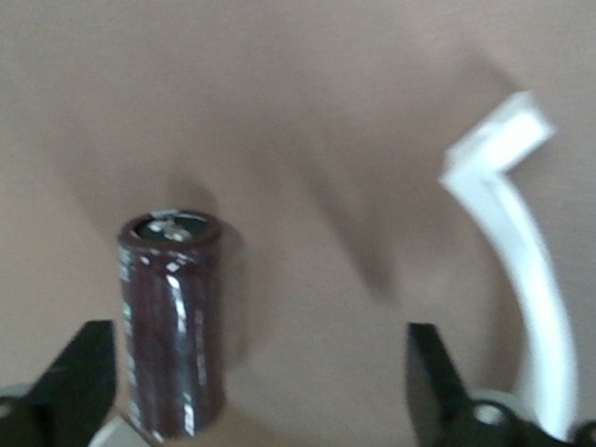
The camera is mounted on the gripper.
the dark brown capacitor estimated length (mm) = 67
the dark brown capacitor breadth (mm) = 28
